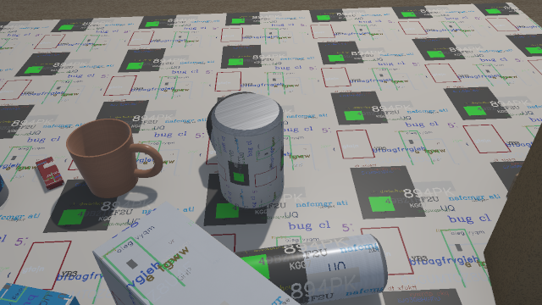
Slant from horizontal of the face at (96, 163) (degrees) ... 86
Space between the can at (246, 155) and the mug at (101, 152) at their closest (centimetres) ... 6
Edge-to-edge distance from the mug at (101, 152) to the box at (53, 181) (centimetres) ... 3
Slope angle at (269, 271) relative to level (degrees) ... 23
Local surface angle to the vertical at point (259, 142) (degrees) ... 0
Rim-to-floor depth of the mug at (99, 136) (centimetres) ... 6
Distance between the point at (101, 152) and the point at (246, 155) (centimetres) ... 21
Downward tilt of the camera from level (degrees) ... 40
